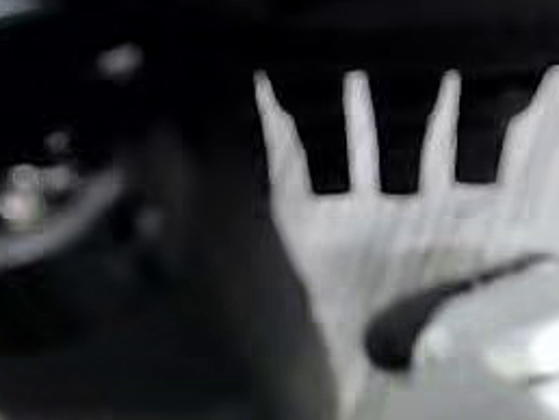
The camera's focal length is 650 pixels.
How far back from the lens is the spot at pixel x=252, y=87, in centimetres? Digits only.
7.3
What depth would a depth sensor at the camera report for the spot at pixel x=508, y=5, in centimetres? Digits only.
6.2
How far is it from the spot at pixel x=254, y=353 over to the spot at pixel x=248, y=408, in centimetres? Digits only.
0.7
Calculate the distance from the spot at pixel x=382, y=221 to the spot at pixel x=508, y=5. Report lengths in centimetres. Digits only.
55.8
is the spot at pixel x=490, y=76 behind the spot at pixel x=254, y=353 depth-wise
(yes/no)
yes
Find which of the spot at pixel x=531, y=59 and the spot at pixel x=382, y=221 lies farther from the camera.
spot at pixel x=382, y=221
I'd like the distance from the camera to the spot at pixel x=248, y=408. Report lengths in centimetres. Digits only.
7.4
